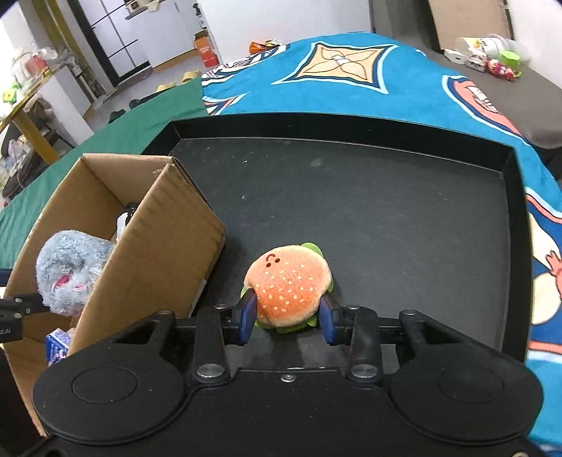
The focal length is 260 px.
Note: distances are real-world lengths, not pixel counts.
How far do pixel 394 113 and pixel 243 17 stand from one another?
1279mm

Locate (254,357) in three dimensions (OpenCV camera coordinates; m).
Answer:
(-0.023, 0.087, 0.166)

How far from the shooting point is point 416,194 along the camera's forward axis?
0.199 metres

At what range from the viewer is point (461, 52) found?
384 millimetres

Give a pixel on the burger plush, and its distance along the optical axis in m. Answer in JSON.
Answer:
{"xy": [289, 286], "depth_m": 0.129}

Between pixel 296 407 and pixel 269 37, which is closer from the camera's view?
pixel 296 407

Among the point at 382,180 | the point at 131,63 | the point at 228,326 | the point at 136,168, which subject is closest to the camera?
the point at 228,326

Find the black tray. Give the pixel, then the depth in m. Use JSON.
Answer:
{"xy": [386, 211], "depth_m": 0.199}

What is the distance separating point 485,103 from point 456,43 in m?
0.336

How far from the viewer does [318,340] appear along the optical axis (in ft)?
0.535

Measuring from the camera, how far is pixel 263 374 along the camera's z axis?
2.21 inches

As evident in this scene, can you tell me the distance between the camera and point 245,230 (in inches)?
8.83

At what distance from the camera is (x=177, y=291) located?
0.518ft

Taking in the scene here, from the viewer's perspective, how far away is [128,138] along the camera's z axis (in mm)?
417

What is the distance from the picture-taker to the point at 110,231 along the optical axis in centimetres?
24.3

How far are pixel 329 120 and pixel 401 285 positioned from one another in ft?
0.536

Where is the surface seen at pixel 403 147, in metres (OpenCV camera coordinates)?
(0.109, -0.080, 0.221)

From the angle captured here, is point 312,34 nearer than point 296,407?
No

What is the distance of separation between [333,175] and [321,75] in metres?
0.233
